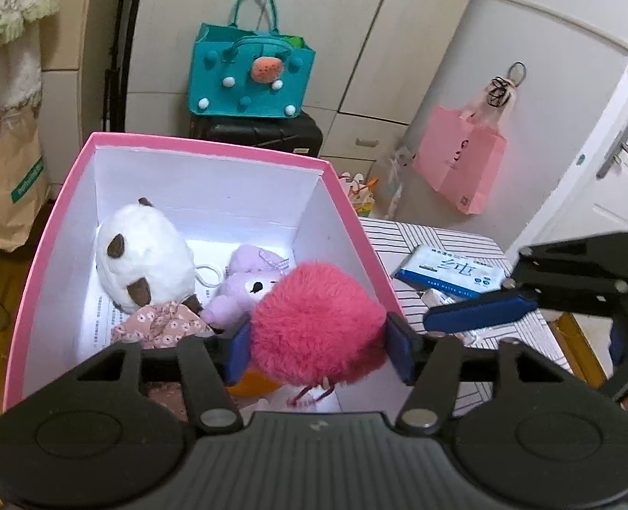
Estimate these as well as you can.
The distance from the camera to the spot at (397, 110) comes out to 120.5cm.
The distance from the camera to the spot at (523, 192) comes out to 85.5cm.
The distance from the camera to the spot at (374, 227) comes out to 44.6cm.
The distance from the camera to the spot at (438, 114) comes out to 104.0cm.
The distance from the camera to the spot at (495, 86) comes out to 85.8cm.
The distance from the camera to the spot at (279, 363) comes out to 13.4cm.
